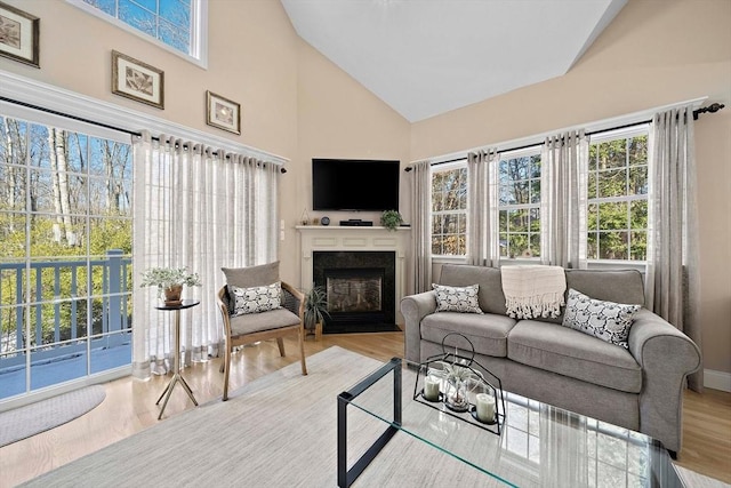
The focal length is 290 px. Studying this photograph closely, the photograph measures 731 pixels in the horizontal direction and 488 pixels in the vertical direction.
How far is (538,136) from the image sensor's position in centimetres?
321

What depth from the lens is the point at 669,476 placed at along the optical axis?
3.53ft

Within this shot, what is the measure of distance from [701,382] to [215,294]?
442 cm

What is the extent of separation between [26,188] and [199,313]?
5.24 feet

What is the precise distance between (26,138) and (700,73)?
5.44 m

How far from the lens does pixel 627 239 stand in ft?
9.34

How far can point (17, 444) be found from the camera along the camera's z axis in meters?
1.68

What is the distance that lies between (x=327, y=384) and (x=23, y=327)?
2.33 metres

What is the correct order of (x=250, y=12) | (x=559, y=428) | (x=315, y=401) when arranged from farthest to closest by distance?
(x=250, y=12) > (x=315, y=401) > (x=559, y=428)

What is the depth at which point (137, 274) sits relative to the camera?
249 cm

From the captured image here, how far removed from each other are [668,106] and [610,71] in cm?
65

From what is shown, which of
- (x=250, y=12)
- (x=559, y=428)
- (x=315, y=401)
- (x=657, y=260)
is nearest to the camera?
(x=559, y=428)

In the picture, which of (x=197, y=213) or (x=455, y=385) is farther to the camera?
(x=197, y=213)

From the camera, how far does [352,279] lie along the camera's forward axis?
13.3ft

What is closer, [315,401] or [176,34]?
[315,401]

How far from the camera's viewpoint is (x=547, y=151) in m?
3.18

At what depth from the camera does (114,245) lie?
261 centimetres

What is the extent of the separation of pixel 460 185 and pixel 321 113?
221 cm

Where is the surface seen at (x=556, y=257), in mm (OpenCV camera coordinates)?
(2037, 146, 3035)

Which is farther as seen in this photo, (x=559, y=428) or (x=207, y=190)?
(x=207, y=190)

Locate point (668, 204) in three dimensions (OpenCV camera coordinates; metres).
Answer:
(2.68, -0.35, 2.52)

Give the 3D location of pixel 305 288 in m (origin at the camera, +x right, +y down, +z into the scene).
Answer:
(-0.80, 0.60, 3.82)

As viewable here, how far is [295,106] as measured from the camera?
3.93m
